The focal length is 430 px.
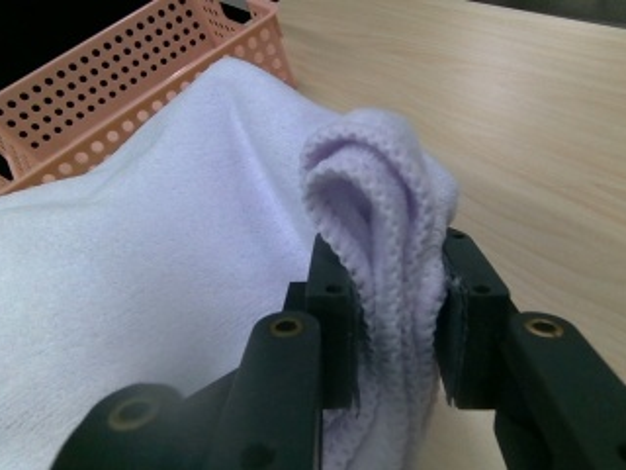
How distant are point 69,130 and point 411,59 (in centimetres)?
40.9

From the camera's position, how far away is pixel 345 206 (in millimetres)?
86

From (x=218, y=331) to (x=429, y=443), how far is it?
13.7 cm

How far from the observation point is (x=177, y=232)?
0.159m

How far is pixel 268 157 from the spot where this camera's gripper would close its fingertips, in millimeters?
73

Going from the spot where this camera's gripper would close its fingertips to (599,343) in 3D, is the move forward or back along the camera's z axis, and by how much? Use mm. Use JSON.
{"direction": "forward", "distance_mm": 101}

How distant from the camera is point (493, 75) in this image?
37.1 centimetres

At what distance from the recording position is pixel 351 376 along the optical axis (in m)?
0.078

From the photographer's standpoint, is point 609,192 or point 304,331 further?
point 609,192

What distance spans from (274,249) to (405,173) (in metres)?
0.086

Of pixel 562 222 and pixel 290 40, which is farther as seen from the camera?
pixel 290 40

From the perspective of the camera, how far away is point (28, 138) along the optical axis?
51.4 centimetres

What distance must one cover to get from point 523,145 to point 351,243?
11.05 inches

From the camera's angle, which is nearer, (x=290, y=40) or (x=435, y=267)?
(x=435, y=267)

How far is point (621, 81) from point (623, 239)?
158mm

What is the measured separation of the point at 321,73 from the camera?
0.465 metres

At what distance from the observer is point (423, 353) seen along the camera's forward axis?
85 mm

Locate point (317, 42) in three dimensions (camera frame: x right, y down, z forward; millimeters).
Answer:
(7, -232, 512)

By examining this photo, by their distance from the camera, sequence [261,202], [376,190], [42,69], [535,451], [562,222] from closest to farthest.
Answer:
[535,451] < [376,190] < [261,202] < [562,222] < [42,69]

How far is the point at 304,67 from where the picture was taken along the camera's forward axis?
0.485 meters

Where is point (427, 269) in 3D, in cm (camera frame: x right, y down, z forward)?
(2.3, 0.7, 8.4)

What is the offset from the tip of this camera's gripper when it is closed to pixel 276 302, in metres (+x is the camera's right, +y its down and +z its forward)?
(-0.031, 0.017, 0.039)

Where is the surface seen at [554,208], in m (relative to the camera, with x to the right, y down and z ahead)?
(0.161, -0.018, 0.269)

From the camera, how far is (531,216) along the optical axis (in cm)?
27.2

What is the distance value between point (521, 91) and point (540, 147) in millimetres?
72

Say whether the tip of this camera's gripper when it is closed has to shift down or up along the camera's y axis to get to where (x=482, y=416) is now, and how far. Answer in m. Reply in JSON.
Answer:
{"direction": "down", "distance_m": 0.087}

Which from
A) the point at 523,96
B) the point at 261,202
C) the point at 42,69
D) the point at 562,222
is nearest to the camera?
the point at 261,202
